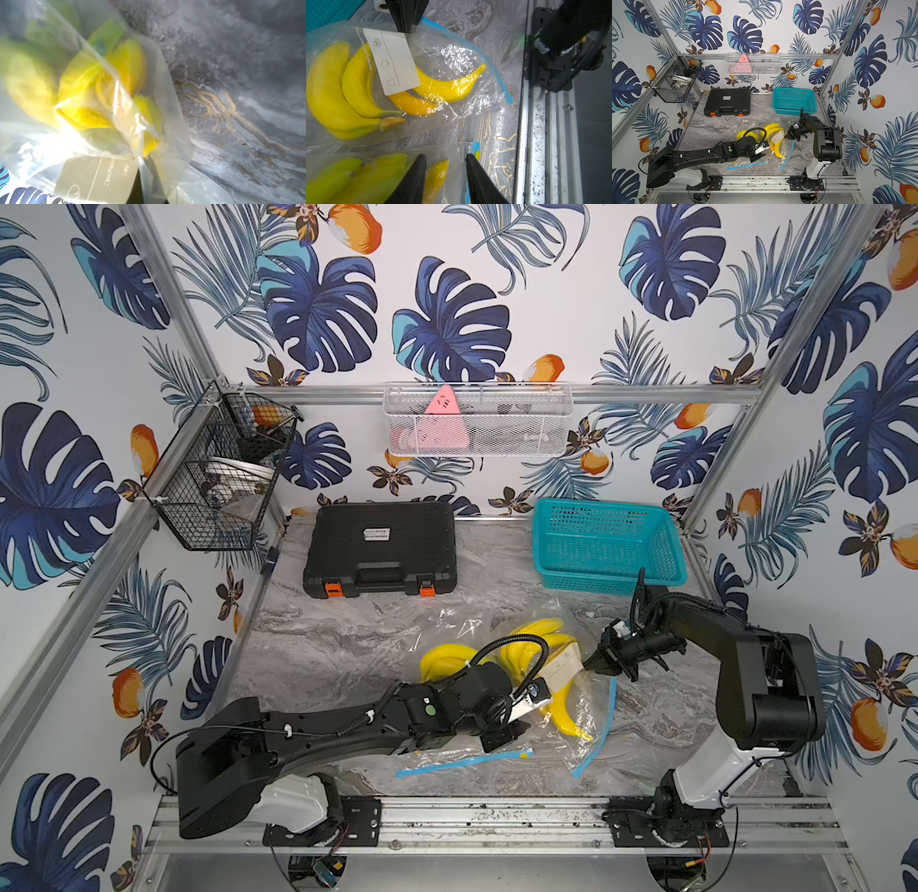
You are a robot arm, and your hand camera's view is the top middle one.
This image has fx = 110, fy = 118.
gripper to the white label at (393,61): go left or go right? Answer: left
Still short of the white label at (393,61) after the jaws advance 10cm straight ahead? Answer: no
